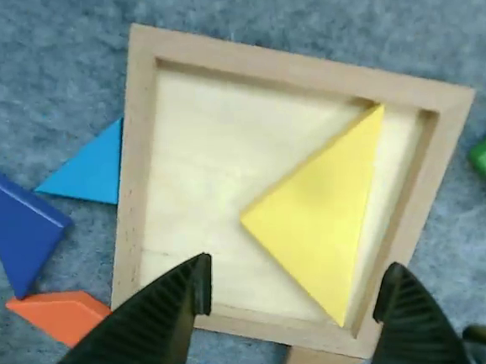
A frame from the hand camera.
[INFO] object width the wooden tray at (138, 160): 12.1 centimetres
[INFO] camera depth of the yellow triangle at (328, 219): 15.1 centimetres
[INFO] the wooden tray at (138, 160) z-depth: 14.7 centimetres
